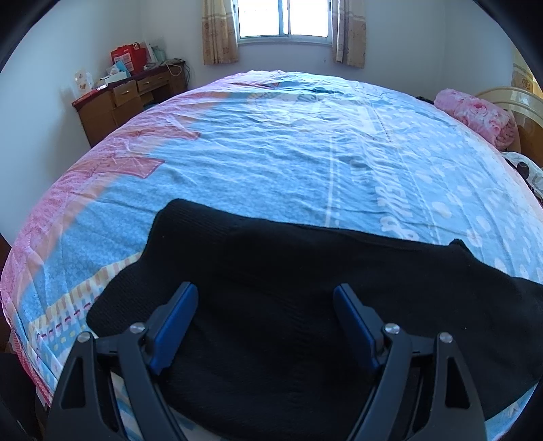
**Question:** Pixel <272, 152> vs pixel <413, 197>, which is nearer the lens? Reply in plain English.
**Answer:** Pixel <413, 197> is the nearer one.

**Question:** what depth is pixel <314, 297> at
Roughly is fine. Reply in plain English.
**Answer:** Approximately 115 millimeters.

**Question:** Is pixel <367, 170> more than 100 millimeters from where the picture was taken? Reply YES or NO.
**Answer:** YES

**Question:** As seen in the photo, which lies farther from the camera: pixel <267, 111> or pixel <215, 89>? Reply in plain English.
**Answer:** The more distant is pixel <215, 89>.

**Question:** Measure how far pixel <216, 71> and pixel <272, 152> are from each other. Roughly is fine. Reply in plain English.
**Answer:** It comes to 2262 millimeters.

